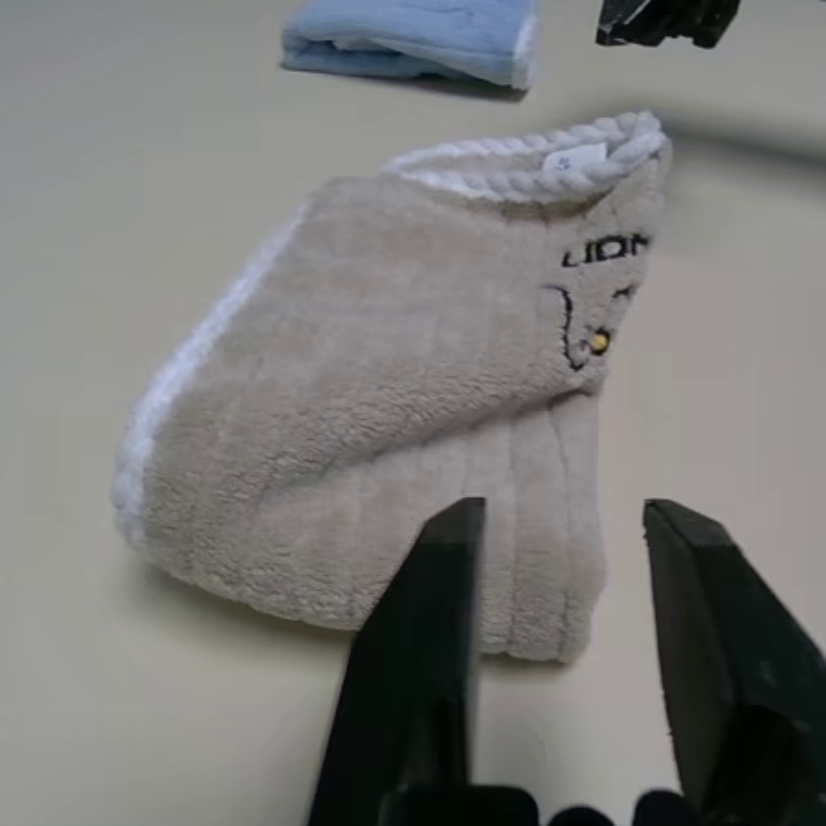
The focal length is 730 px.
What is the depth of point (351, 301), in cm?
21.0
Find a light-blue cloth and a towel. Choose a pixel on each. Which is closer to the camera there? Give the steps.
Light-blue cloth: at (358, 37), depth ≈ 44.0 cm
Towel: at (404, 358), depth ≈ 19.0 cm
Depths: 19.0 < 44.0
Closer: towel
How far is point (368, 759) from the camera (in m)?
0.067
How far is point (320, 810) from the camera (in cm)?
6.3
